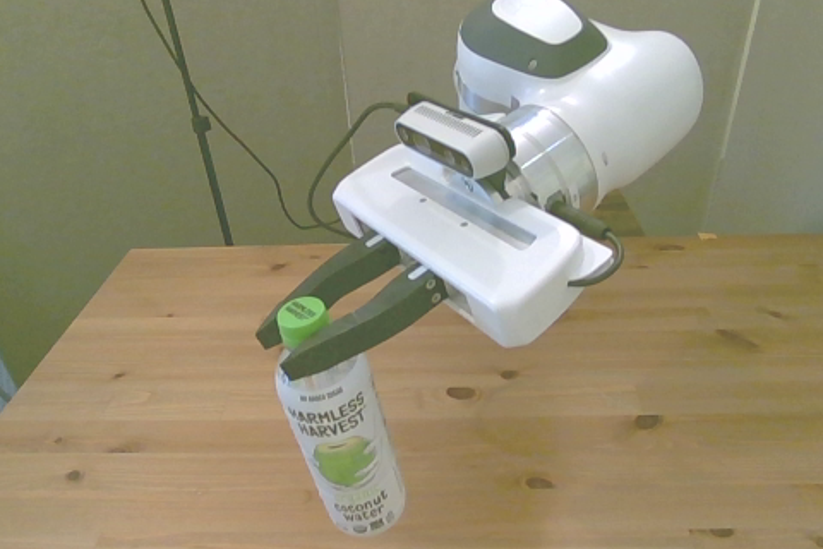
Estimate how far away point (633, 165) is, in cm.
44.6
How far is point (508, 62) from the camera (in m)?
0.454
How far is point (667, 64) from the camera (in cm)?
44.8
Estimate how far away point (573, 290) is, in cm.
37.6
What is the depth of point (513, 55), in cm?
45.2
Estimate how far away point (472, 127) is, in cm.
45.3
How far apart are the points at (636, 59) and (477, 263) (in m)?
0.192
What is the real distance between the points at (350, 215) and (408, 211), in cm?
5.8
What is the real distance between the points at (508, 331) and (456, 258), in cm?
5.6
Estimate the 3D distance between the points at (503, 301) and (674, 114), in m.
0.200
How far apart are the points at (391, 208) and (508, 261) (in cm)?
10.6
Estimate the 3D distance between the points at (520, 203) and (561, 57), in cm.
11.1
